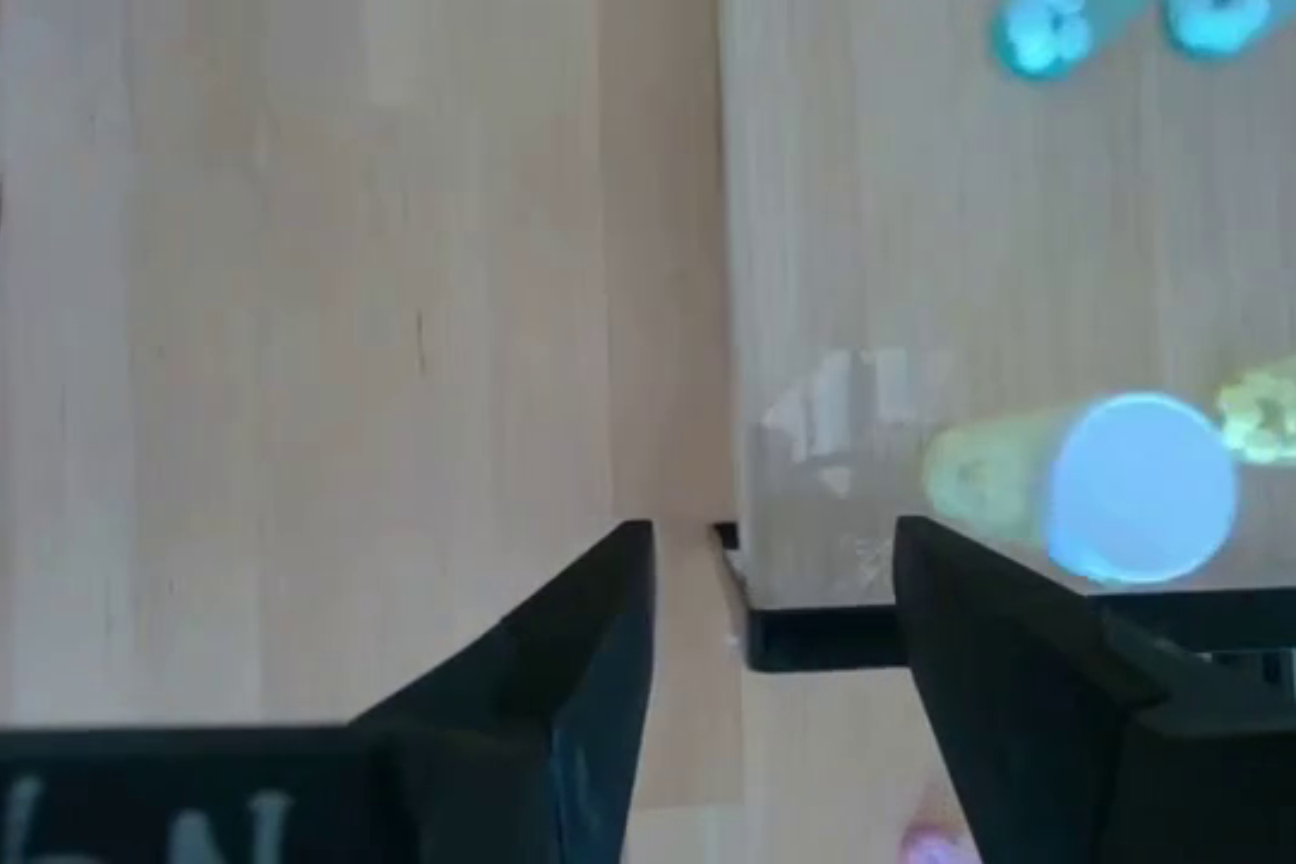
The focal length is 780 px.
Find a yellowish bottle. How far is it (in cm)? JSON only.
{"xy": [1136, 490], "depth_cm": 10.6}
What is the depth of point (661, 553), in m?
0.312
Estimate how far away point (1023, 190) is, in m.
0.171
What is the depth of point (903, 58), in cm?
17.1
